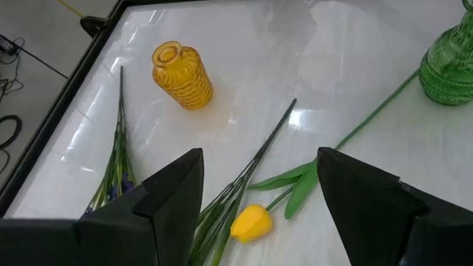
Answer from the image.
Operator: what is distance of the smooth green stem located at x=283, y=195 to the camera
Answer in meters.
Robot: Roughly 0.322 meters.
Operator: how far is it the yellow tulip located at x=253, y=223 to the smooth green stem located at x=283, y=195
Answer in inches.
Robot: Straight line: 2.0 inches.
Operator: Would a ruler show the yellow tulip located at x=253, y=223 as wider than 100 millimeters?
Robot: nope
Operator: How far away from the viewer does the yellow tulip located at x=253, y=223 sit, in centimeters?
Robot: 29.8 centimeters or so.
